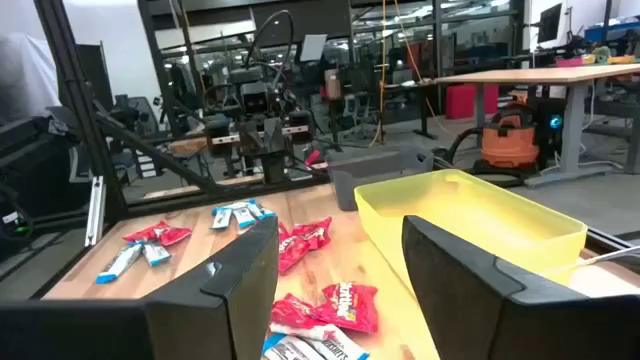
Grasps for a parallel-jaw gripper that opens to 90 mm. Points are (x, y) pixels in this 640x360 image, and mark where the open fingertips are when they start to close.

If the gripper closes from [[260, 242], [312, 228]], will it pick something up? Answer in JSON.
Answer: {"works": false, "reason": "off_balance"}

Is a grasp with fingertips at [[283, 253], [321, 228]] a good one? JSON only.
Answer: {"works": false, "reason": "slips"}

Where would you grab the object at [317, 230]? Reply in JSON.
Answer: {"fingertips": [[283, 246], [332, 244]]}

